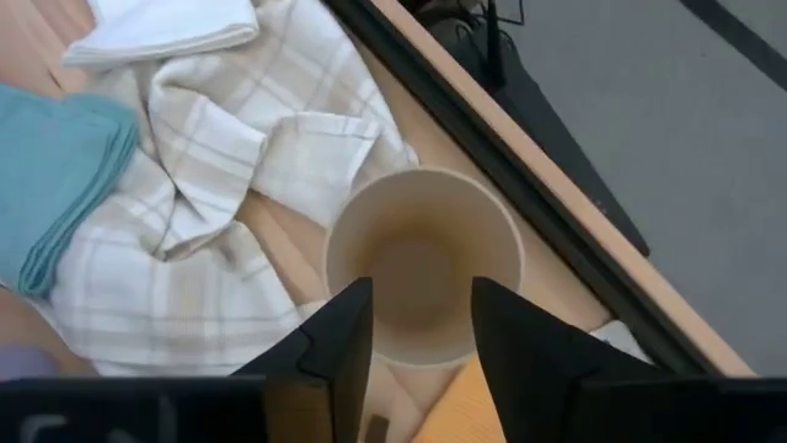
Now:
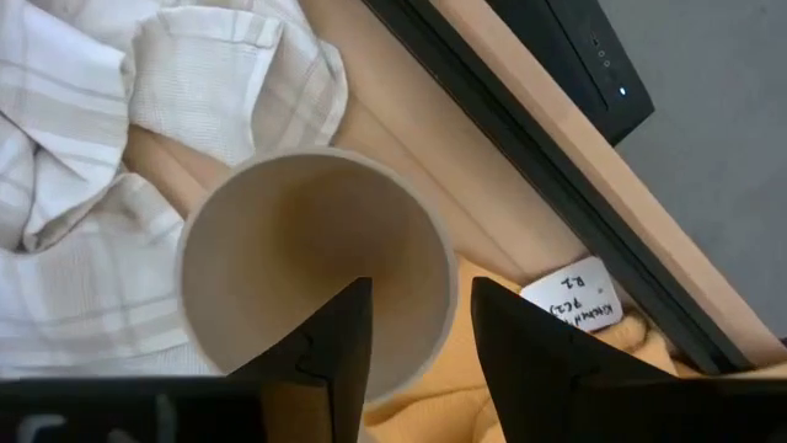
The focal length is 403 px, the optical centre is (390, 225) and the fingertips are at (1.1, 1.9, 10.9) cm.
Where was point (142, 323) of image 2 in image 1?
[230, 335]
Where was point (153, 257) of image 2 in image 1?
[243, 289]
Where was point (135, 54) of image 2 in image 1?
[270, 139]
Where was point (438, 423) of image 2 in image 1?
out of view
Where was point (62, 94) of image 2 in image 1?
[211, 158]
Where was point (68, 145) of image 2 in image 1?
[201, 194]
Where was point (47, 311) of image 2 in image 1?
[166, 310]
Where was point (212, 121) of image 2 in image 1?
[315, 190]
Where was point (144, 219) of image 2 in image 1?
[241, 259]
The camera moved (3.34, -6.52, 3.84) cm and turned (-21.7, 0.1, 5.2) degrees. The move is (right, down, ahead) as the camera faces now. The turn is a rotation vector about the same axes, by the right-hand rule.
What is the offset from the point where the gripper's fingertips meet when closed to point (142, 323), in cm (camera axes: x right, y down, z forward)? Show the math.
In image 1: (230, 335)
Lens distortion: small
Corrected for the turn = (230, 335) rotated by (21.7, -0.1, -5.2) degrees = (238, 193)
Parallax in y = 193 − 323 = -130 px
Pixels from centre = 193 − 225 = -32 px
Depth = (focal length × move down − pixels from centre × move ahead) / parallax = (403 × (-6.52) − (-32) × 3.84) / (-130) = (-2627.56 − (-122.88)) / (-130) = -2504.68 / (-130) = 19.3 cm
Right of the camera ≈ -12.1 cm
Down from the camera ≈ 4.7 cm
From the fingertips = (right, down, depth) − fingertips = (-12.1, 4.7, 19.3) − (1.1, 1.9, 10.9) = (-13.2, 2.8, 8.4) cm
Between the fingers? no
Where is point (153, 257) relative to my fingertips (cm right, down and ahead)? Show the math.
In image 1: (243, 289)
Lens distortion: small
Corrected for the turn = (243, 289) rotated by (21.7, -0.1, -5.2) degrees = (241, 148)
Parallax in y = 148 − 257 = -109 px
Pixels from centre = 148 − 225 = -77 px
Depth = (focal length × move down − pixels from centre × move ahead) / parallax = (403 × (-6.52) − (-77) × 3.84) / (-109) = (-2627.56 − (-295.68)) / (-109) = -2331.88 / (-109) = 21.4 cm
Right of the camera ≈ -12.8 cm
Down from the camera ≈ 1.8 cm
From the fingertips = (right, down, depth) − fingertips = (-12.8, 1.8, 21.4) − (1.1, 1.9, 10.9) = (-13.9, -0.1, 10.5) cm
Between the fingers? no
